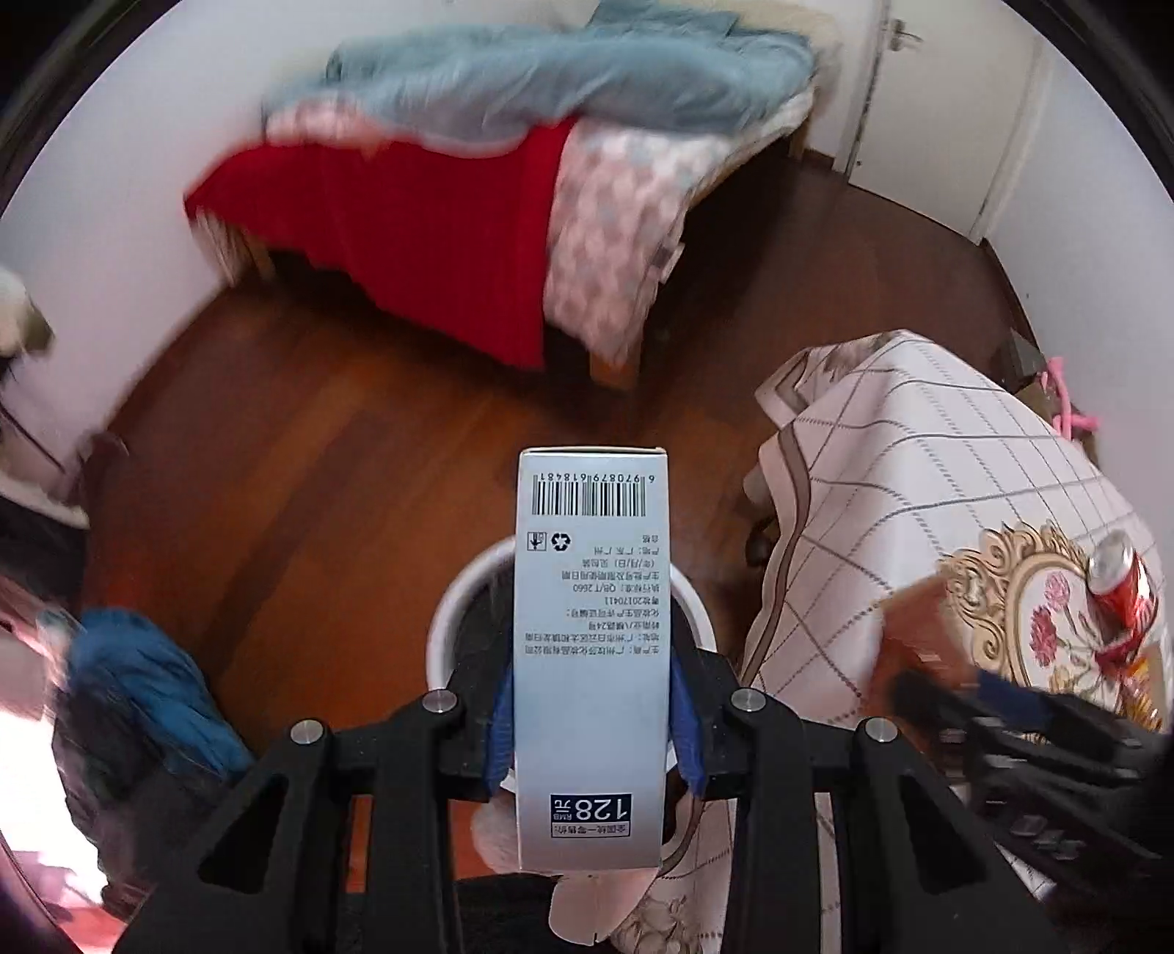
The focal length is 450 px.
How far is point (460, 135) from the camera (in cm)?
44.7
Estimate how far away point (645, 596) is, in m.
0.10
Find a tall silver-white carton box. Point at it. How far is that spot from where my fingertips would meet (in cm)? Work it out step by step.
Where the fingertips would meet: pixel (590, 615), depth ≈ 13.1 cm
Tall silver-white carton box: pixel (593, 508), depth ≈ 10.4 cm
Forward = object depth - fingertip depth = 10.4 - 13.1 = -2.7 cm
Right of the fingertips ≈ 0.1 cm
Down from the fingertips ≈ -3.2 cm
Straight-line distance = sqrt(forward^2 + right^2 + down^2) = sqrt((-2.7)^2 + 0.1^2 + (-3.2)^2) = 4.2 cm
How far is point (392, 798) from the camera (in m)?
0.05
